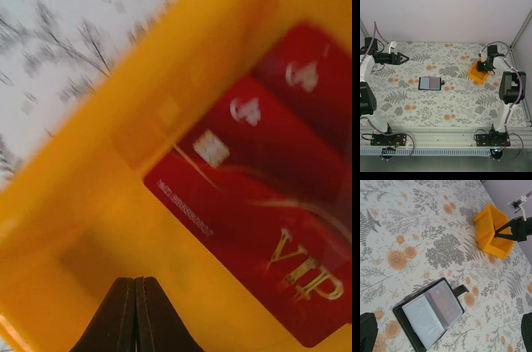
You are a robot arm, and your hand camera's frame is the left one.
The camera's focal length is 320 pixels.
### How much distance separates the camera from the point at 327,150?
1) 7 centimeters 2) 11 centimeters
2

### How far away does the point at 5,50 sit from the point where this was shot?
1) 4 centimeters 2) 15 centimeters 3) 8 centimeters 4) 28 centimeters
2

### does the point at 267,228 sit further than 8.6 centimeters away from the lens
1) Yes 2) No
1

### Less than 20 centimeters between the lens and the point at 181,145?
1) No 2) Yes
2

### Range to the point at 89,146?
1) 4 centimeters 2) 7 centimeters
2

### Distance of the point at 232,200 from the lens?
1) 11 centimeters 2) 6 centimeters
1

### How far away does the point at 239,163 sit from the point where this was shot?
1) 53 centimeters 2) 24 centimeters 3) 11 centimeters
3

